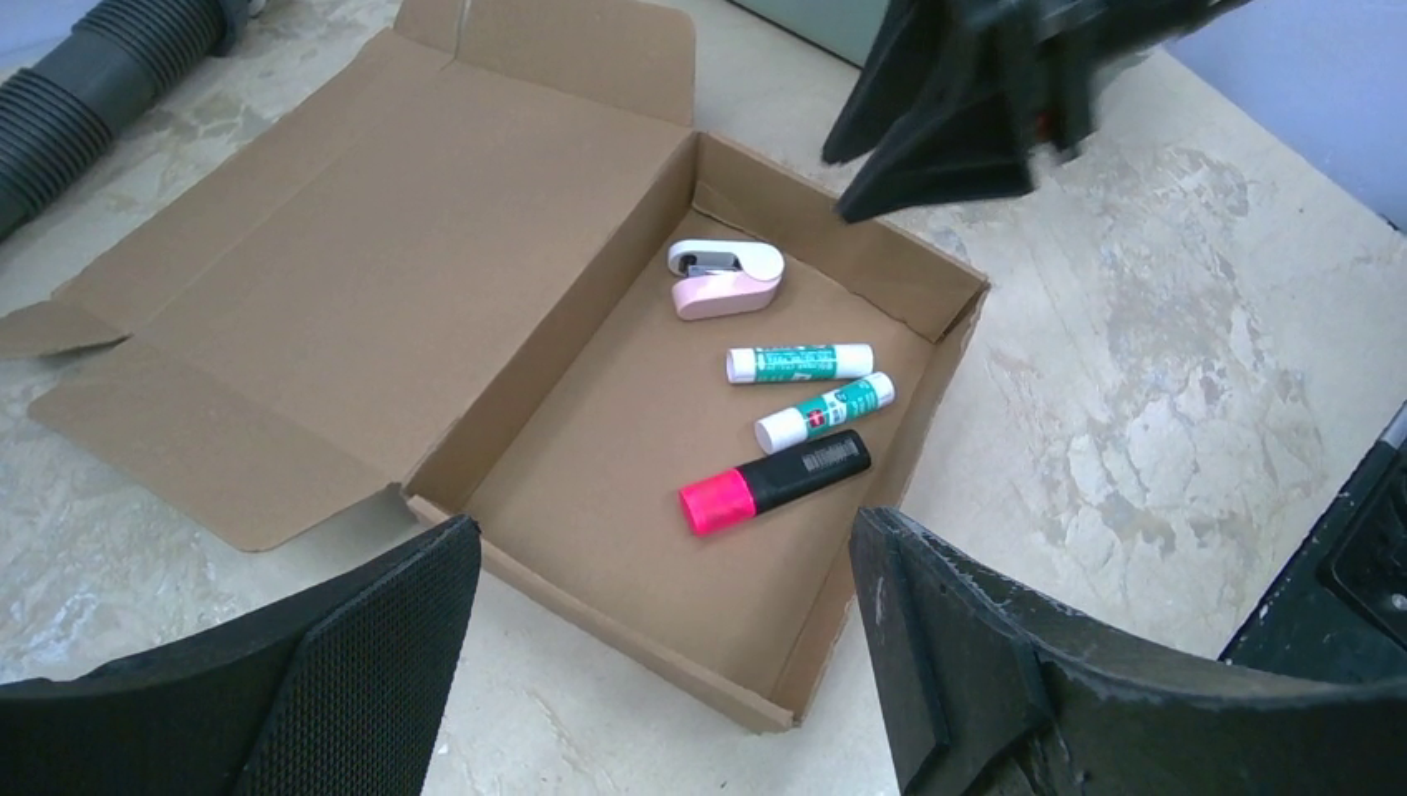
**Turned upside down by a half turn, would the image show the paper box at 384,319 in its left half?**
No

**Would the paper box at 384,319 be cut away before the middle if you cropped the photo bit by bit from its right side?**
No

